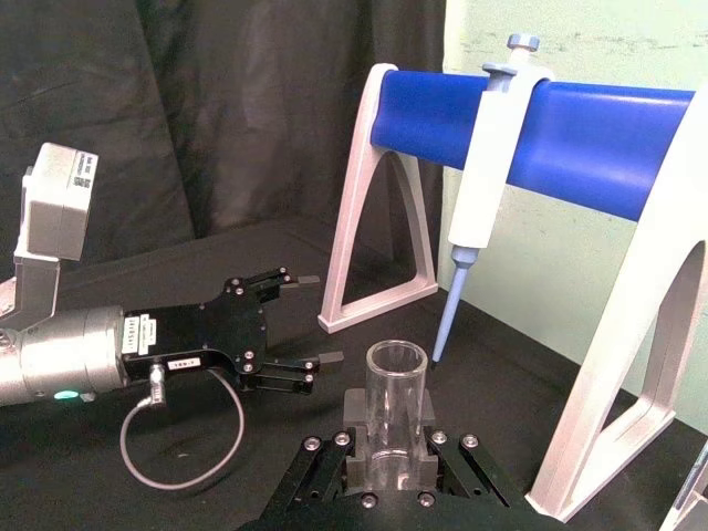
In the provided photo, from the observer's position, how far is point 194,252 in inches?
26.74

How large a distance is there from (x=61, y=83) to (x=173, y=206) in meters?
0.217

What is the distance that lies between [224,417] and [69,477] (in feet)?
0.399

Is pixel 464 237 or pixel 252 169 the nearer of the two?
pixel 464 237

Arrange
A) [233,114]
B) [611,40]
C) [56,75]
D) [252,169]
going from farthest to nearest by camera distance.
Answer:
1. [252,169]
2. [233,114]
3. [611,40]
4. [56,75]

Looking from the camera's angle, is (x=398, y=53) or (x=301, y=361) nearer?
(x=301, y=361)

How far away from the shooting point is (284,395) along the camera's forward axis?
410 millimetres

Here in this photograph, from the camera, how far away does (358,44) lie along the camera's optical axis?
0.726 metres

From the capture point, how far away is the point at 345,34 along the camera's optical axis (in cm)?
71.0

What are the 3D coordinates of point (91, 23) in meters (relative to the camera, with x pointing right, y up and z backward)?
(-0.324, 0.300, -0.533)

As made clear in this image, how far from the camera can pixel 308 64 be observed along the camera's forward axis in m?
0.705

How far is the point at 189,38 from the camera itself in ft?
1.980

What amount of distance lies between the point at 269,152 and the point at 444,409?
523mm

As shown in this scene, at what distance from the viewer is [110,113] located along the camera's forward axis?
585 millimetres

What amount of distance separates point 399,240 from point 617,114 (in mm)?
680

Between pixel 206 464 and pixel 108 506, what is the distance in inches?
2.78

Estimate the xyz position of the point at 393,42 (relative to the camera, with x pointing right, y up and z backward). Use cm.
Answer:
(6.8, 37.8, -73.1)

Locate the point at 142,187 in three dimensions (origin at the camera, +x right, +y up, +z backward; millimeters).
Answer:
(-318, 119, -652)

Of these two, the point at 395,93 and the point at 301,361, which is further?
the point at 395,93

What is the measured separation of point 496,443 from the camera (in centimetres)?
36.5

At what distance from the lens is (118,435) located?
37.0cm

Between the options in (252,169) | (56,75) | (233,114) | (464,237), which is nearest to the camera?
(464,237)

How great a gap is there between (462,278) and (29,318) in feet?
0.901
